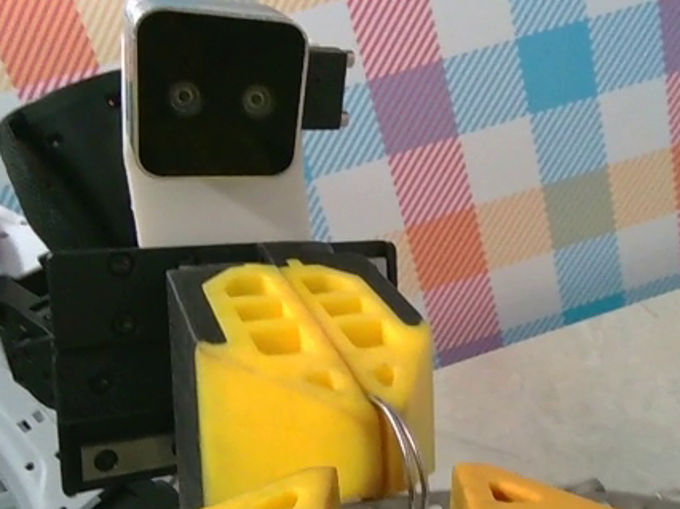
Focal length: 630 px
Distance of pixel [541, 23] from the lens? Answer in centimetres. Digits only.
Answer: 68.6
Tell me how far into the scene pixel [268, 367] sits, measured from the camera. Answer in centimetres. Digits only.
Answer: 11.3
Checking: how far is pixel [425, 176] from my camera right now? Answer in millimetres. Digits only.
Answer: 724
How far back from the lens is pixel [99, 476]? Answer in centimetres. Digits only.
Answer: 16.8
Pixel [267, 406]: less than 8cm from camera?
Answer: no
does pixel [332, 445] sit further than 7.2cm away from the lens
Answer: yes
